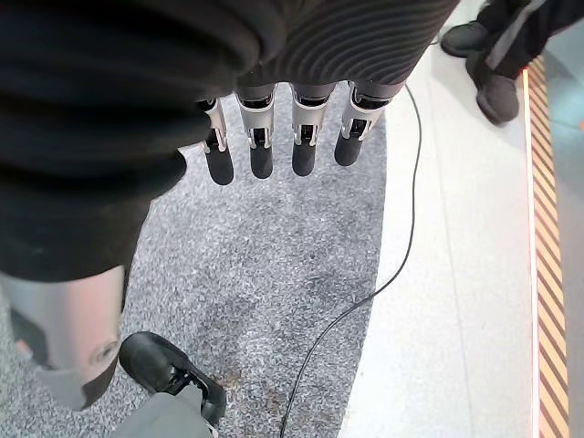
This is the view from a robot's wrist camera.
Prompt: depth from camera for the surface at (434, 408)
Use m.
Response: 0.537

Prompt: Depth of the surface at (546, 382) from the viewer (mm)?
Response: 595

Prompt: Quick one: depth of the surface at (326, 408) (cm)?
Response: 49.9

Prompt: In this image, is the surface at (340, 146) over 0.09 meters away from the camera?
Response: yep

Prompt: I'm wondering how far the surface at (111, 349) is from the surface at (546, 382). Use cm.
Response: 84.2

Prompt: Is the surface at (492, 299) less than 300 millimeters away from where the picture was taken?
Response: nope

